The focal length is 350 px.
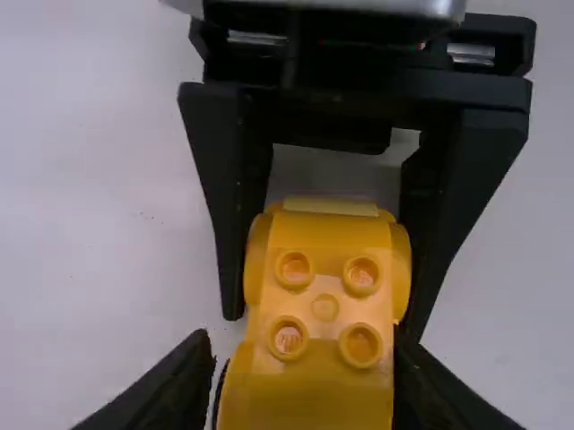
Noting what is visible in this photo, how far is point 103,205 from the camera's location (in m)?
0.167

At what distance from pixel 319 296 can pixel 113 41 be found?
8.80 inches

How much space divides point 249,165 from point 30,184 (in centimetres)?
13.4

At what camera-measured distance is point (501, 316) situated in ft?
0.453

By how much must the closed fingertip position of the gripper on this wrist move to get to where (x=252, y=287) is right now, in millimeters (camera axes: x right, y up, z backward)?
(-13, 15, -5)

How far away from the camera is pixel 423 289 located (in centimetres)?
11.3

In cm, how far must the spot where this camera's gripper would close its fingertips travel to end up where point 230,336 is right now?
5.2

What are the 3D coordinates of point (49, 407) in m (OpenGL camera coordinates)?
(-0.092, -0.071, -0.130)

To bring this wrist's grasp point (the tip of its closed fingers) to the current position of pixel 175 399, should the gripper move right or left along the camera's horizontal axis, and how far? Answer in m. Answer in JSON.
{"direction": "left", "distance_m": 0.024}

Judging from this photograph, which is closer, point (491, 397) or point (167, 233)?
point (491, 397)

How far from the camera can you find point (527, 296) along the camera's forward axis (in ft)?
0.463

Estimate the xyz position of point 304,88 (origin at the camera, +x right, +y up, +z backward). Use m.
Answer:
(0.003, 0.036, -0.097)

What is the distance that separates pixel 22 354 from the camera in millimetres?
139

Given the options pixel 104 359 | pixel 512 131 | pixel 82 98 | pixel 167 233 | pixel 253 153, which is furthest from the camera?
pixel 82 98

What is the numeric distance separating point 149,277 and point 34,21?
210 millimetres

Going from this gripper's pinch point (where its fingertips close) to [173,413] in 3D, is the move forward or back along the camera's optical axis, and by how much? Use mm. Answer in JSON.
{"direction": "back", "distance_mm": 28}

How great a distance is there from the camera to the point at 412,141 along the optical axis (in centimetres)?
17.7

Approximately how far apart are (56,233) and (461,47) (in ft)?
0.591

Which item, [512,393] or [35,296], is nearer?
[512,393]

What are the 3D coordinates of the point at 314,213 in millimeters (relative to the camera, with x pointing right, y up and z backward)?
(6, 1, -105)

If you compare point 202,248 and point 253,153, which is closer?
point 253,153

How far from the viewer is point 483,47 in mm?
102

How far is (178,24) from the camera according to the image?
22.5 centimetres

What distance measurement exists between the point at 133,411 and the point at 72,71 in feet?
0.736

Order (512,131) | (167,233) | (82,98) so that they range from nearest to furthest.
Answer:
(512,131), (167,233), (82,98)

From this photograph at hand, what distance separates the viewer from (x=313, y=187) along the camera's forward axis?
167 millimetres

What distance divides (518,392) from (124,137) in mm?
211
